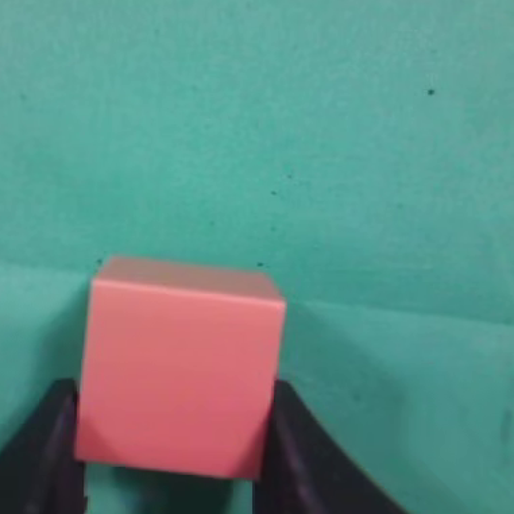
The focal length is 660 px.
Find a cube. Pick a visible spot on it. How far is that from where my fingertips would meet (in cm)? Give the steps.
Where the fingertips would meet: at (165, 386), depth ≈ 12.1 cm
Cube: at (182, 346), depth ≈ 11.6 cm
Forward = object depth - fingertip depth = 11.6 - 12.1 = -0.5 cm
Right of the fingertips ≈ 0.3 cm
Down from the fingertips ≈ -0.8 cm
Total distance = √(forward² + right² + down²) = √((-0.5)² + 0.3² + (-0.8)²) = 1.0 cm
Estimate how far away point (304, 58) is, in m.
0.14
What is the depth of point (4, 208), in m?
0.14
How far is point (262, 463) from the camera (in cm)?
8.9
